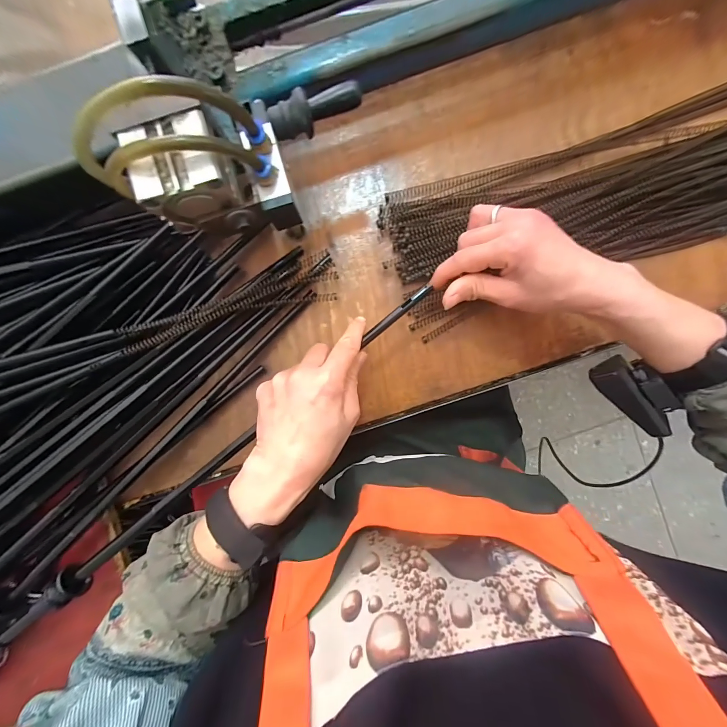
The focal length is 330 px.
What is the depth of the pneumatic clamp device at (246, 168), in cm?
20.8
